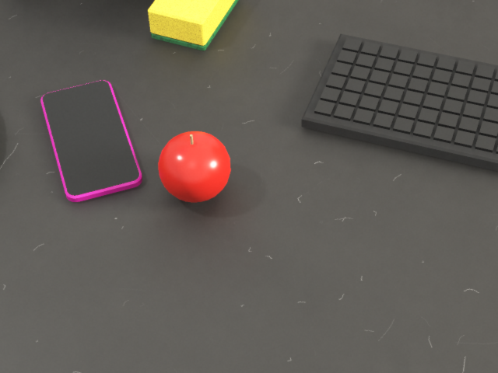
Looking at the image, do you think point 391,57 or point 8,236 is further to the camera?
point 391,57

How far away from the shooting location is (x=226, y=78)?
39.86 inches

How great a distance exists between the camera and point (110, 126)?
0.96 metres

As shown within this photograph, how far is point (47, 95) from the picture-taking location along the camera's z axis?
0.99 metres

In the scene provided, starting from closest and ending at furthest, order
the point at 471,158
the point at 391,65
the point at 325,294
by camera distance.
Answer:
the point at 325,294 → the point at 471,158 → the point at 391,65

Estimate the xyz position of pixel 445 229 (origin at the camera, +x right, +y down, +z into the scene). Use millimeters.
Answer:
(170, 37, 875)

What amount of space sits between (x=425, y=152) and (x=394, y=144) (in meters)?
0.03

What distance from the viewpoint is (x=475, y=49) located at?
1.03 meters

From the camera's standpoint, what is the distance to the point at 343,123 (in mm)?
945

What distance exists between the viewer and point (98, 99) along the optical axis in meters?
0.99

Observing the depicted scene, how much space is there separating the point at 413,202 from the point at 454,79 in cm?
15.1

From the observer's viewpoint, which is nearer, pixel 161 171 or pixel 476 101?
pixel 161 171

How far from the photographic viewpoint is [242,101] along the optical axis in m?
0.99

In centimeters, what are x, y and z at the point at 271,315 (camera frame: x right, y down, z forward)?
(1.8, 10.4, 82.2)

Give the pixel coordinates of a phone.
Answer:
[90,141]

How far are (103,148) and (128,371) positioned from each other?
0.24m

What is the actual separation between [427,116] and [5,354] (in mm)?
433

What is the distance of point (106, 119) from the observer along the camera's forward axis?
968 mm
